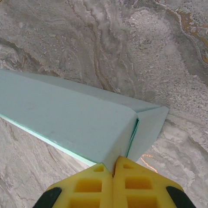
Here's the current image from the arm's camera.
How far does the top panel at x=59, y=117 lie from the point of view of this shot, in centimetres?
12.2 centimetres.

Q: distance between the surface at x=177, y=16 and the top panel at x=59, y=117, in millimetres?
162 millimetres.

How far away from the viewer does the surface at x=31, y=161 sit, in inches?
11.5 inches.

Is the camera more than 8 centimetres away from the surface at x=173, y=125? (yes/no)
Yes.

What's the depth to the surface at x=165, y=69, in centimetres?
18.4 centimetres.

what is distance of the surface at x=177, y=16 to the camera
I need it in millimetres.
178 millimetres.

